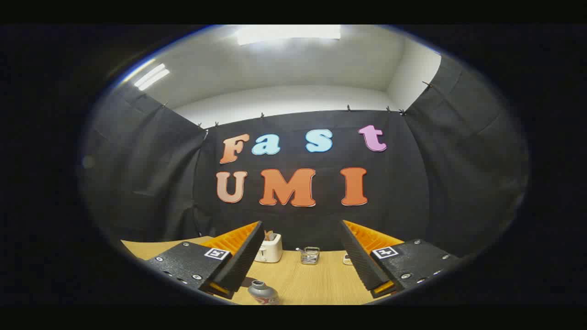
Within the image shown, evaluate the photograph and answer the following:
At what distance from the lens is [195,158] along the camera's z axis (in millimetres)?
1188

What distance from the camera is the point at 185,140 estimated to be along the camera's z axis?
43.25 inches

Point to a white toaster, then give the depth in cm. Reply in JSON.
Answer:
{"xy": [269, 248], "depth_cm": 69.9}

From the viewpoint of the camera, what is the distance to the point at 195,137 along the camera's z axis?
1.225 meters

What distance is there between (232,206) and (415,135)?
1.685m

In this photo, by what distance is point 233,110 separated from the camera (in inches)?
60.52

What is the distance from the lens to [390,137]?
102.6 centimetres

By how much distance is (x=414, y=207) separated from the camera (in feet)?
2.777

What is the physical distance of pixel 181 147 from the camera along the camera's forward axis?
3.437ft

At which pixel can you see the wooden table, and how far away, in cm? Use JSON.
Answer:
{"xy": [316, 282], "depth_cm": 47.1}

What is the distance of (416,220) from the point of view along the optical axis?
0.812m

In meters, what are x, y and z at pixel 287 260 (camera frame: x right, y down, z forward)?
(-0.059, 0.611, 0.744)

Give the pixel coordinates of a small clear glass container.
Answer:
[310,255]

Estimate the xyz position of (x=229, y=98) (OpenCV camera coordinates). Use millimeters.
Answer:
(-900, -1103, 1616)

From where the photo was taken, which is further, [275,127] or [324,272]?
[275,127]

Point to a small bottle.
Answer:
(263, 293)

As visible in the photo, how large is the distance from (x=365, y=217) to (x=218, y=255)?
1042mm

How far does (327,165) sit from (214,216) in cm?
107.8

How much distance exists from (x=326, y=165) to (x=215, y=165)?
985mm

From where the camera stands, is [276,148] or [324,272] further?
[276,148]
